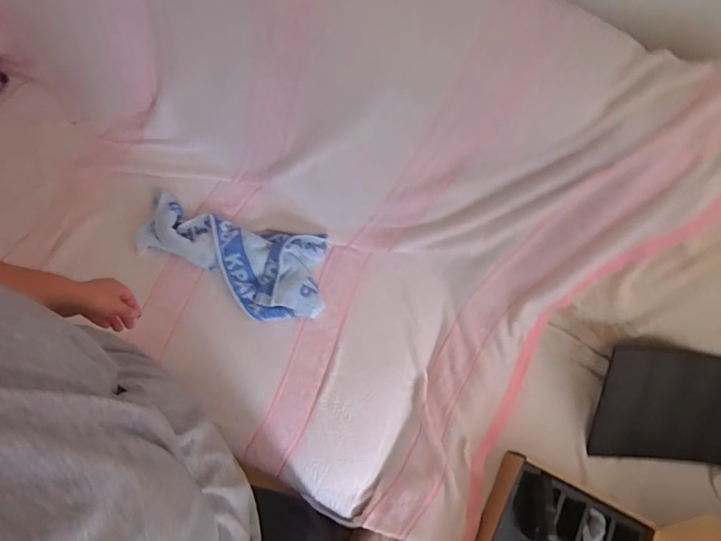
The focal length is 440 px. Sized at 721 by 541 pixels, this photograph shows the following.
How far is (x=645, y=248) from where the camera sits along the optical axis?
673mm

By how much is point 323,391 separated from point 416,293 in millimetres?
290

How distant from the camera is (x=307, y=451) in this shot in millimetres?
840

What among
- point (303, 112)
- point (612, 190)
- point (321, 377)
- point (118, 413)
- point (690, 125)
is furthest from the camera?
point (321, 377)

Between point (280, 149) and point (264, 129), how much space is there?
0.050m

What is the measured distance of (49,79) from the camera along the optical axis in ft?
3.342

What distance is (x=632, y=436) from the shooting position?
0.871m

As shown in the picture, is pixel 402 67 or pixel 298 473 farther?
pixel 298 473

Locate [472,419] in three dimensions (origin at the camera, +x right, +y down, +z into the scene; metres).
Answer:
(0.226, 0.301, 0.878)

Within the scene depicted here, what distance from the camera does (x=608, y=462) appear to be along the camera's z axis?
34.25 inches

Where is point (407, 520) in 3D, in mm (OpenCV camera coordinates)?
(89, 471, 818)

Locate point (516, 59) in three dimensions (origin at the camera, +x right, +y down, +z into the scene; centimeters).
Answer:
(21.9, -29.6, 61.2)

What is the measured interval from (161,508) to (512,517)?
0.766m

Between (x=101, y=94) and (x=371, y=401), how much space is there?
91.1 centimetres

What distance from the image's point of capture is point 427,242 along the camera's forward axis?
89.8 cm

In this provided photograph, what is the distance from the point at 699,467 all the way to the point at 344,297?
31.26 inches

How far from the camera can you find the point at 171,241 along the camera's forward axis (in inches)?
35.69

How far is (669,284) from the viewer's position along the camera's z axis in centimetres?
71.2

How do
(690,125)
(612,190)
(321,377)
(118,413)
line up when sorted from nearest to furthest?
(118,413) < (690,125) < (612,190) < (321,377)

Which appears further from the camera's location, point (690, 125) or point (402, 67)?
point (402, 67)

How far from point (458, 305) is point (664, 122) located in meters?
0.502

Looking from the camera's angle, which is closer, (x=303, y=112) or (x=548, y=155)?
(x=548, y=155)

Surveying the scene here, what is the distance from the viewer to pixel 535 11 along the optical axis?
1.901 feet
